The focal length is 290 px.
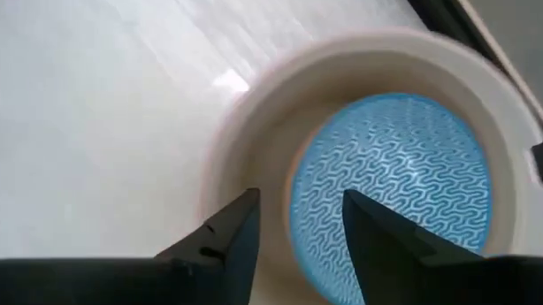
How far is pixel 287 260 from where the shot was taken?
0.715 feet

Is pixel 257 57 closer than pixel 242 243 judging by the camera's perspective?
No

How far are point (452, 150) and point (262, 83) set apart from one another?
0.11 meters

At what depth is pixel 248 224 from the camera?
7.8 centimetres

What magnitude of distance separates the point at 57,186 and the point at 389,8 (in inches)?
11.90

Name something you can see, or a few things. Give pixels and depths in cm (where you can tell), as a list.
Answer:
- grey-beige bowl [375,67]: 16.8 cm
- light blue bowl [393,195]

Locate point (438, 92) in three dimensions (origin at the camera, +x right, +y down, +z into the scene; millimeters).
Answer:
(97, -35, 166)

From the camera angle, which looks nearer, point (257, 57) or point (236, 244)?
point (236, 244)

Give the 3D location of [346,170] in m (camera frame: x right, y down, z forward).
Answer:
(0.039, 0.009, 0.150)

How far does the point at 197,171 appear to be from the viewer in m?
0.22

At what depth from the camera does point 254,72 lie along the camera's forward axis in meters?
0.23

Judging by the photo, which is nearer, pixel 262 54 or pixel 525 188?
pixel 525 188

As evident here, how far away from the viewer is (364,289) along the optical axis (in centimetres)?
8.4

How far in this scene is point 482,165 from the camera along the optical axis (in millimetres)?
155

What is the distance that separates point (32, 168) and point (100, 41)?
0.357 feet

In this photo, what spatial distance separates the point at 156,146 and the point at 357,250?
0.18 meters

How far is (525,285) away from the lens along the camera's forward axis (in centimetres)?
3.6

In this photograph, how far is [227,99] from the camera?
0.747 feet
